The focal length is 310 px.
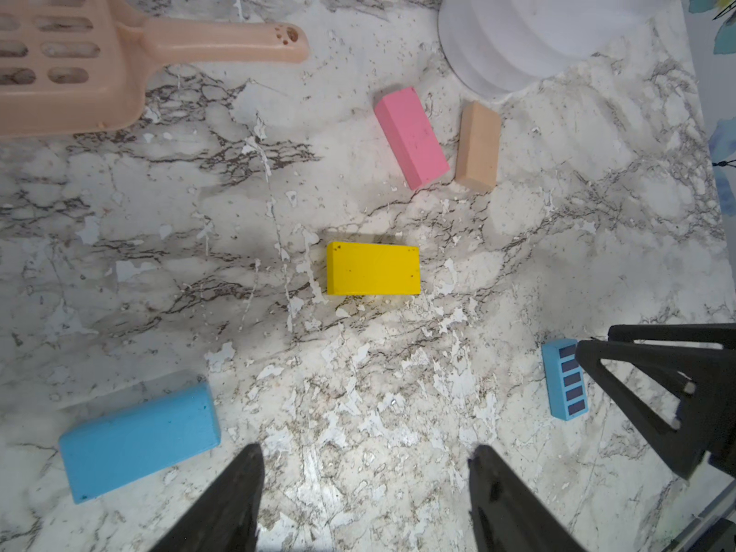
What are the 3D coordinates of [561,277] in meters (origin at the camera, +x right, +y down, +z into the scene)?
(0.178, 0.001, 0.287)

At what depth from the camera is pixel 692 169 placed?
411 mm

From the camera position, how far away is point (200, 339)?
0.166 metres

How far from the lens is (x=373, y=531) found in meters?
0.193

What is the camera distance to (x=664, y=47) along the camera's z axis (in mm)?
410

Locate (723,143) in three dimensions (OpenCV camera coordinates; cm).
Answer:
(54.4, -19.0, 48.1)

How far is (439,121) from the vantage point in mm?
248

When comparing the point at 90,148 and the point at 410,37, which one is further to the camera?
the point at 410,37

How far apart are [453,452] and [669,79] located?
0.521 meters

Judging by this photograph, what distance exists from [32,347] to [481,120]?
30.2 centimetres

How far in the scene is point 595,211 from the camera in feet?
1.038

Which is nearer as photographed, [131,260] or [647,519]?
[131,260]

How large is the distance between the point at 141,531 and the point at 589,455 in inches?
13.53

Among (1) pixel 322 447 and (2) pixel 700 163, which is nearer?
(1) pixel 322 447

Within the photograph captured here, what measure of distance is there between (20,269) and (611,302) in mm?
443

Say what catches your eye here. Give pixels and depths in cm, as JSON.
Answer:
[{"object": "plain light blue block", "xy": [139, 442], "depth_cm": 14.0}, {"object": "peach slotted scoop", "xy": [38, 66], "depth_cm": 13.2}]

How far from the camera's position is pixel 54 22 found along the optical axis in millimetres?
138

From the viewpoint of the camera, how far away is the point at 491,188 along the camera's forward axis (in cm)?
24.9
